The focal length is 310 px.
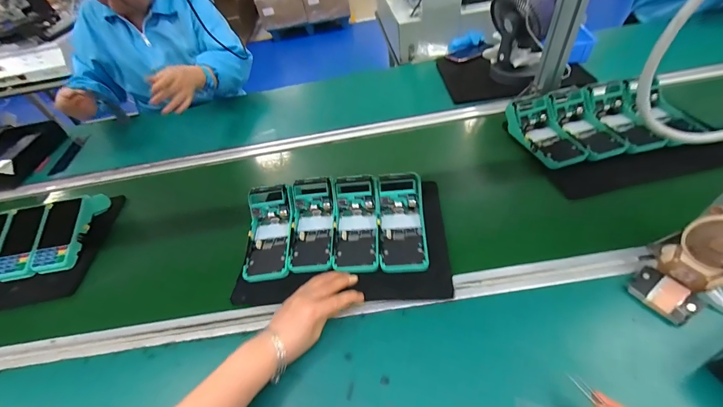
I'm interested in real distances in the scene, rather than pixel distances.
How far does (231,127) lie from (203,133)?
0.086 meters

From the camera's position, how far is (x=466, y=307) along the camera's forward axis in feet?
1.436

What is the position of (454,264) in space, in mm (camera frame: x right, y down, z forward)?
(231, 151, 761)

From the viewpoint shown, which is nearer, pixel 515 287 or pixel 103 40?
pixel 515 287

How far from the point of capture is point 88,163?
0.906 m

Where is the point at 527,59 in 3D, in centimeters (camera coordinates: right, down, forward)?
(41.2, -35.7, 75.6)

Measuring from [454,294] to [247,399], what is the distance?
0.979ft

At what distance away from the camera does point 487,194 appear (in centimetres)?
73.4

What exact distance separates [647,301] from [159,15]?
127.0cm

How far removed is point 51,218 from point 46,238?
0.148 feet

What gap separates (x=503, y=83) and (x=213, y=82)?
2.520ft

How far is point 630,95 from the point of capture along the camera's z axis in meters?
0.627

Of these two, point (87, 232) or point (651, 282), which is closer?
point (651, 282)

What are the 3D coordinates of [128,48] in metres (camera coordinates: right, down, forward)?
(-0.706, -0.470, 0.926)

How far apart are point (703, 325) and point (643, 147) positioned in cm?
33.1

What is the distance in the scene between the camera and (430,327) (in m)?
0.429

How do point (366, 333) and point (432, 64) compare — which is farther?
point (432, 64)

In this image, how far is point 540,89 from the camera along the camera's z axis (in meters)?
0.712

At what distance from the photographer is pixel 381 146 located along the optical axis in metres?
0.811

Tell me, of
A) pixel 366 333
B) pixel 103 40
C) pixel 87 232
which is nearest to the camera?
pixel 366 333

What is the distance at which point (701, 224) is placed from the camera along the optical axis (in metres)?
0.370

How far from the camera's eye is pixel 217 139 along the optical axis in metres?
0.967

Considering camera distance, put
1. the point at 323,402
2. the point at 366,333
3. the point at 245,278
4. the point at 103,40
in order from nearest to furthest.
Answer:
the point at 323,402 → the point at 366,333 → the point at 245,278 → the point at 103,40
